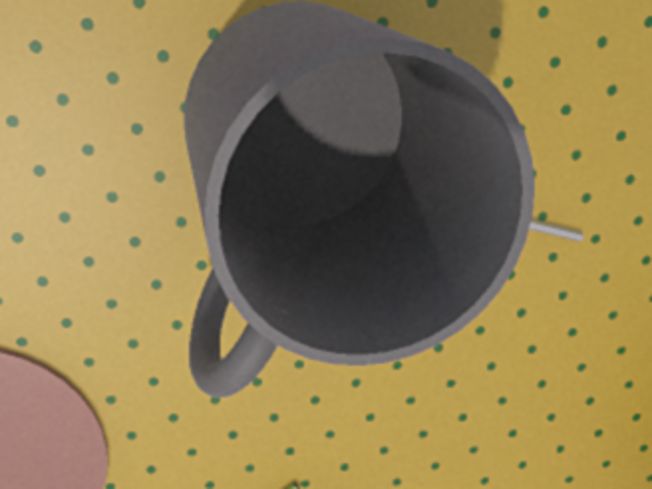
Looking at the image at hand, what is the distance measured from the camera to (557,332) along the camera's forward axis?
0.35 metres

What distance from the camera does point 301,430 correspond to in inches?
13.32

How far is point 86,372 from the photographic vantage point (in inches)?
12.28

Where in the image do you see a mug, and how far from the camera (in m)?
[346, 191], 0.305 m

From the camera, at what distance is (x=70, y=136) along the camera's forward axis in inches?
11.17
